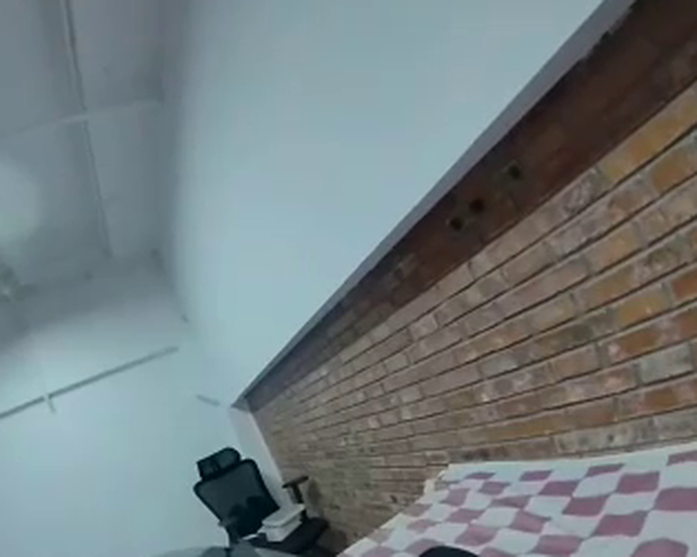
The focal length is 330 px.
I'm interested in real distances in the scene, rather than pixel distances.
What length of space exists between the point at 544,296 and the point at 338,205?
0.566m

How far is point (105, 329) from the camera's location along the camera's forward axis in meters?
2.404

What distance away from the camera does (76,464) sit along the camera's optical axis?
173.7 centimetres

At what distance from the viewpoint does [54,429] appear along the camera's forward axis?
1.785 m

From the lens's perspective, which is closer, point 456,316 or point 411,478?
point 456,316

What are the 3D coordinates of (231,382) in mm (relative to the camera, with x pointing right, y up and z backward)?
(-822, -733, -2242)

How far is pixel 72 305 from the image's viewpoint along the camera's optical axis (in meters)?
2.366

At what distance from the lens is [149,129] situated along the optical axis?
1.938m

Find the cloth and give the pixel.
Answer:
(638, 535)

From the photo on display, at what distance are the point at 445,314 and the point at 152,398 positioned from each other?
7.989ft

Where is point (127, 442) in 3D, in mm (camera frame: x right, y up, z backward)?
(-1708, -1238, -2026)

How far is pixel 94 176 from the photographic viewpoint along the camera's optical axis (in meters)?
1.923

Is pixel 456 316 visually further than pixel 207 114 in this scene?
No

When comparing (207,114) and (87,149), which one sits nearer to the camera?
(207,114)

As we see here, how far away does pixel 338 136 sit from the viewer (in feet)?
3.036

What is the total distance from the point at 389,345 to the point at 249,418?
6.270 feet

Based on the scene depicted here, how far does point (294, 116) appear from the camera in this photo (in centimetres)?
103.0

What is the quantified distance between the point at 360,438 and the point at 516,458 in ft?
2.407
